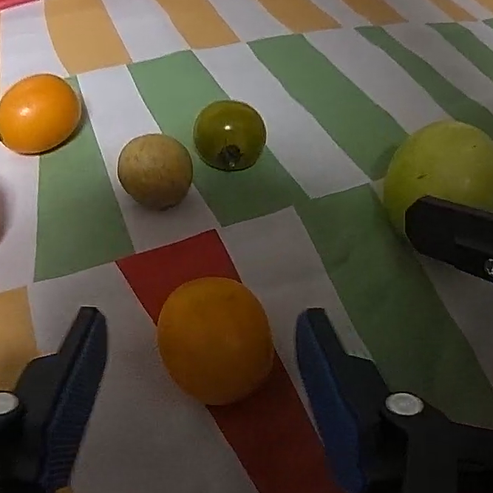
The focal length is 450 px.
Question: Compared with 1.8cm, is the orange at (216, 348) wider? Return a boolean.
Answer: true

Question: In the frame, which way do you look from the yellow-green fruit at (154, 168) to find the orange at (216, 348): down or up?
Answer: down

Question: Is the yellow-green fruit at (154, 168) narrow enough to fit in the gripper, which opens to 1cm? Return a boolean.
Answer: false

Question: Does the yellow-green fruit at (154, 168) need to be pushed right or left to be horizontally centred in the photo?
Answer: right

